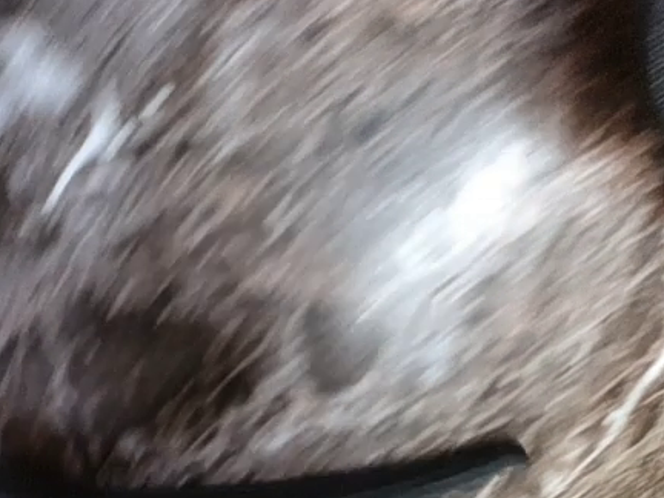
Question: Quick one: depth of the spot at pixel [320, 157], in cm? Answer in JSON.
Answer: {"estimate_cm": 7.9}

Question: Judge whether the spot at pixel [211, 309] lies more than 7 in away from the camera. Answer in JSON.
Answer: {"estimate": false}

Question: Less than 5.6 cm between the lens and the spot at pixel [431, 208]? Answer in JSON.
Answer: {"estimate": false}

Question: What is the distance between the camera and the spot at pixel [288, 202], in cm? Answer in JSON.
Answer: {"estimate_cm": 8.0}

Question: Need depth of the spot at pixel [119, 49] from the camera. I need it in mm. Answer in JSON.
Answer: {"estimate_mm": 69}

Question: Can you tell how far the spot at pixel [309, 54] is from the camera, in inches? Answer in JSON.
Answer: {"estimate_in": 2.9}

